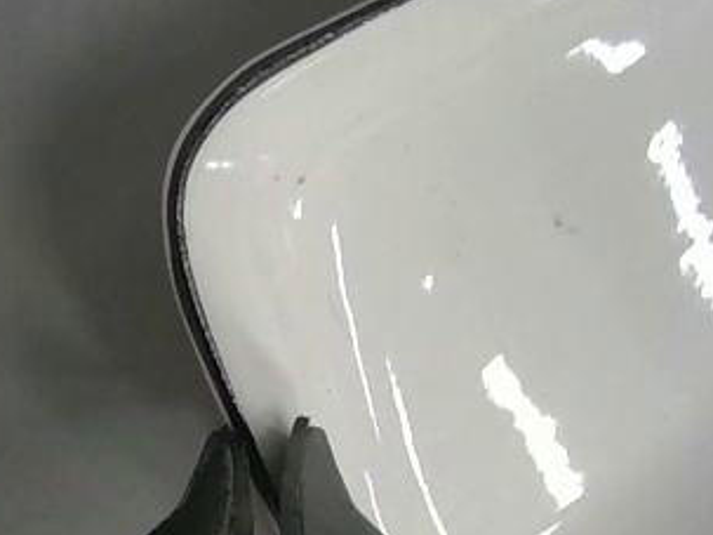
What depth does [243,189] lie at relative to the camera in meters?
0.152

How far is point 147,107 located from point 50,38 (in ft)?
0.059

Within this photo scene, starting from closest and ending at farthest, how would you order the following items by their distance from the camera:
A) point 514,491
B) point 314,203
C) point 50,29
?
point 50,29 → point 314,203 → point 514,491

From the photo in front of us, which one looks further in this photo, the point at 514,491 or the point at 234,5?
the point at 514,491

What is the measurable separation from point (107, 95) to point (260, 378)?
0.173 ft

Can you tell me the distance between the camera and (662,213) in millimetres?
204

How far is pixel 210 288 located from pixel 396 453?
0.188ft

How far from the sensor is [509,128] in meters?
0.176

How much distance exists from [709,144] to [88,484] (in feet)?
0.479

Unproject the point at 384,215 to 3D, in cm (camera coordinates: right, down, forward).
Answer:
(0.5, -0.9, 16.7)

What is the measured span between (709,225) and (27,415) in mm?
152

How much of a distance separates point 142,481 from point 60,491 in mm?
15

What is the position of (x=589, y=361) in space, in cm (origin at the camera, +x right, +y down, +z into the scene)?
(5.1, 2.1, 20.7)

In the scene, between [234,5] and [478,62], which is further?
[478,62]

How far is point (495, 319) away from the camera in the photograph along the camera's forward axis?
0.188 meters

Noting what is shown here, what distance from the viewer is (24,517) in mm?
151

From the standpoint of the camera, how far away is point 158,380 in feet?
0.520

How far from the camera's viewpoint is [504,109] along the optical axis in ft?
0.572

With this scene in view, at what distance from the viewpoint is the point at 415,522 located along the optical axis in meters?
0.193

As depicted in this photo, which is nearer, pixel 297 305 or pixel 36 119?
pixel 36 119

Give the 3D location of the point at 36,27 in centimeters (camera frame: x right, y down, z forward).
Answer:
(-4.7, -3.5, 13.3)

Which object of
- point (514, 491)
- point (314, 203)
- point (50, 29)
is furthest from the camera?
point (514, 491)

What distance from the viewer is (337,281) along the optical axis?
166mm
